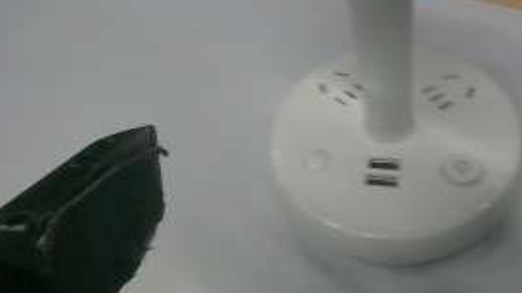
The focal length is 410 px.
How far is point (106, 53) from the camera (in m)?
0.324
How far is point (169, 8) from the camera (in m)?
0.353
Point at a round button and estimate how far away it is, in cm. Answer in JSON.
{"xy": [462, 171], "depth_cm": 17.0}
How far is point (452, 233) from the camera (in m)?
0.160
